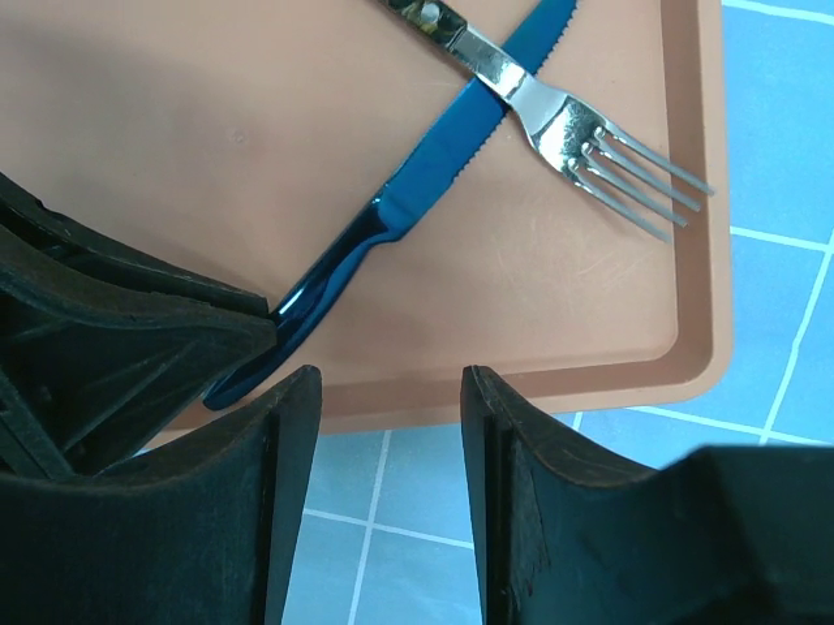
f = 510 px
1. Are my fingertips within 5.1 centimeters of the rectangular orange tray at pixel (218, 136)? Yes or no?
no
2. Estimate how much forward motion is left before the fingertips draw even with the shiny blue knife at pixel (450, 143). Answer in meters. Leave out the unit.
0.085
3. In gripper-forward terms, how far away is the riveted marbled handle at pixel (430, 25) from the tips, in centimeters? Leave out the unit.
11.2
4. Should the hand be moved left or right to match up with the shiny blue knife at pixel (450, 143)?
right
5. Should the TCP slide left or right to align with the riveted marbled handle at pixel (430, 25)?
right
